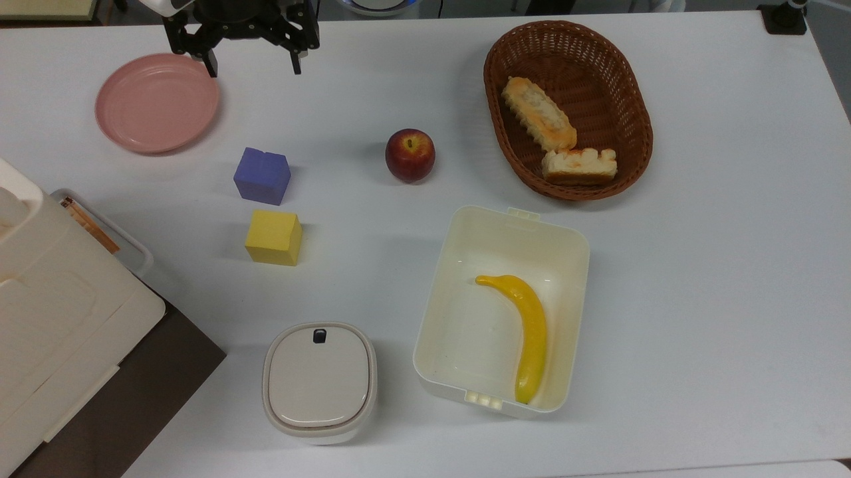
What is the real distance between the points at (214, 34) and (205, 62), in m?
0.056
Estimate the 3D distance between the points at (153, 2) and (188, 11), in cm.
11.9
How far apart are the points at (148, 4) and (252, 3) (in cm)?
9.9
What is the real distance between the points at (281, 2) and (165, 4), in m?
0.138
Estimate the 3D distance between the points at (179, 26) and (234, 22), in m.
0.075
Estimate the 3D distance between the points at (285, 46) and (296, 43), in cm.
1.3
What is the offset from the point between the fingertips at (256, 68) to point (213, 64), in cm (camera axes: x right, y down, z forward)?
-4.2, 0.1, -1.9
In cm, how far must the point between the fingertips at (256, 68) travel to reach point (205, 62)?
5.6
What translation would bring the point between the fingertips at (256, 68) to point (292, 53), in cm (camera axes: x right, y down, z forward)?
5.0, -0.5, -3.7
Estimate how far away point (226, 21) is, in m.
0.552
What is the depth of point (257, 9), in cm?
55.5
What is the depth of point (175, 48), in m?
0.617
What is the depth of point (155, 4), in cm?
46.8
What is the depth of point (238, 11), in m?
0.543
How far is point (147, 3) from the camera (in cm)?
47.2
